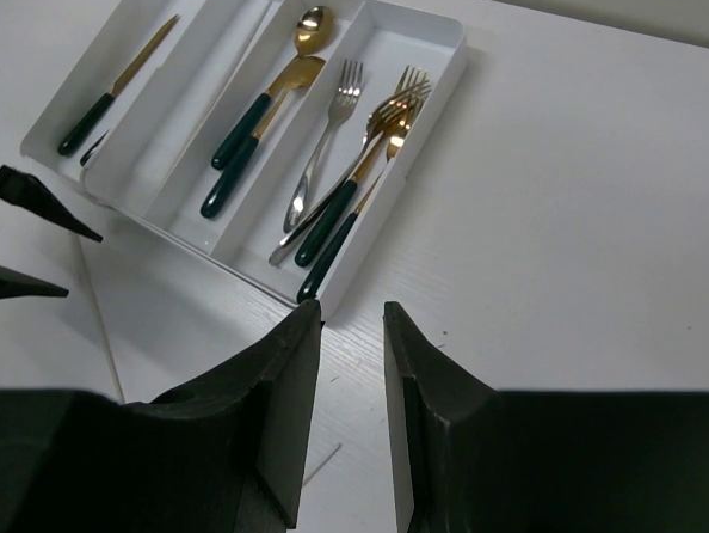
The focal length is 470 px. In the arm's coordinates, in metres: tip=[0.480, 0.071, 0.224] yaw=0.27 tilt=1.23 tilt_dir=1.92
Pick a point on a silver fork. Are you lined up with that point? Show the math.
Silver fork: at (351, 81)
Spot straight below the gripper: (431, 373)
Error right in the picture ≈ -0.056 m
Error up in the picture ≈ 0.250 m
Picture right, in the arm's axes = (cos(yaw), sin(yaw)) = (cos(0.27), sin(0.27)) = (0.964, 0.267)
Picture up, in the arm's axes = (-sin(yaw), cos(yaw)) = (-0.267, 0.964)
Move = error right × picture right + error up × picture up = -0.056 × (0.964, 0.267) + 0.250 × (-0.267, 0.964) = (-0.121, 0.226) m
New position = tip + move = (0.480, 0.071) + (-0.121, 0.226) = (0.359, 0.297) m
Distance to move = √((-0.121)² + 0.226²) = 0.256 m
Lined up (within 0.02 m)? 0.256 ≥ 0.02, so no
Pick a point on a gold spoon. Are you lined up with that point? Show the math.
Gold spoon: at (314, 30)
Spot straight below the gripper: (431, 373)
Error right in the picture ≈ -0.090 m
Error up in the picture ≈ 0.308 m
Picture right, in the arm's axes = (cos(yaw), sin(yaw)) = (cos(0.27), sin(0.27)) = (0.964, 0.267)
Picture up, in the arm's axes = (-sin(yaw), cos(yaw)) = (-0.267, 0.964)
Move = error right × picture right + error up × picture up = -0.090 × (0.964, 0.267) + 0.308 × (-0.267, 0.964) = (-0.169, 0.273) m
New position = tip + move = (0.480, 0.071) + (-0.169, 0.273) = (0.311, 0.344) m
Distance to move = √((-0.169)² + 0.273²) = 0.321 m
Lined up (within 0.02 m)? 0.321 ≥ 0.02, so no
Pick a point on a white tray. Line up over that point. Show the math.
White tray: at (229, 44)
Spot straight below the gripper: (431, 373)
Error right in the picture ≈ -0.189 m
Error up in the picture ≈ 0.329 m
Picture right, in the arm's axes = (cos(yaw), sin(yaw)) = (cos(0.27), sin(0.27)) = (0.964, 0.267)
Picture up, in the arm's axes = (-sin(yaw), cos(yaw)) = (-0.267, 0.964)
Move = error right × picture right + error up × picture up = -0.189 × (0.964, 0.267) + 0.329 × (-0.267, 0.964) = (-0.270, 0.267) m
New position = tip + move = (0.480, 0.071) + (-0.270, 0.267) = (0.210, 0.338) m
Distance to move = √((-0.270)² + 0.267²) = 0.380 m
Already lined up (within 0.02 m)? 0.380 ≥ 0.02, so no
